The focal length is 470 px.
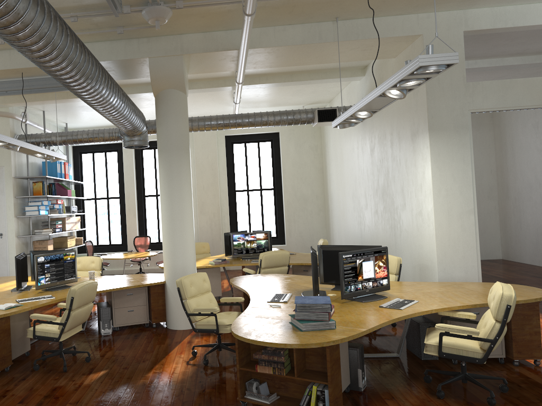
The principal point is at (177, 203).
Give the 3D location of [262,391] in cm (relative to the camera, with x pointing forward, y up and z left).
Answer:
(423, -171, -77)

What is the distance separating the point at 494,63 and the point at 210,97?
5.68 m

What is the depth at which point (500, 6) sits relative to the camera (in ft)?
21.4

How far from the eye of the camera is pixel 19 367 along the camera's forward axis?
19.0ft

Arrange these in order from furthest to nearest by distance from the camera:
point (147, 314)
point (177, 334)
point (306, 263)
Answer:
point (306, 263)
point (147, 314)
point (177, 334)

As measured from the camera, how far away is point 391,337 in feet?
20.4

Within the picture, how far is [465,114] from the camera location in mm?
6560

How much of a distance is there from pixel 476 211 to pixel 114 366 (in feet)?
17.5

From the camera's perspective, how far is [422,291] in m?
5.52

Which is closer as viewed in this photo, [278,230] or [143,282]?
[143,282]

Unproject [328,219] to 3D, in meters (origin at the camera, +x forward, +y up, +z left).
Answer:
(13.16, -0.45, -4.24)

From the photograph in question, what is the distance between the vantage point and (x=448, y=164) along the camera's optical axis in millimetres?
6578

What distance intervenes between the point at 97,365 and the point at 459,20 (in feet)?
22.2

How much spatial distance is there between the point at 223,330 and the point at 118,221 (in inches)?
593

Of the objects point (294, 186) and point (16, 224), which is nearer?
point (16, 224)

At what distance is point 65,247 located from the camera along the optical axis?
12354 mm

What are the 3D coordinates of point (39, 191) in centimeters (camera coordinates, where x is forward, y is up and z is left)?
(1098, 27, 321)

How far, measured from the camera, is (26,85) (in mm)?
7664

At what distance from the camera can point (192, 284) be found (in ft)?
19.2

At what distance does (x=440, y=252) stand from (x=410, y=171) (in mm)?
1391

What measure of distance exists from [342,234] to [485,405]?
306 inches

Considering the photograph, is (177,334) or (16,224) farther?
(16,224)

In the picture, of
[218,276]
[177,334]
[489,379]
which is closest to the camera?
[489,379]
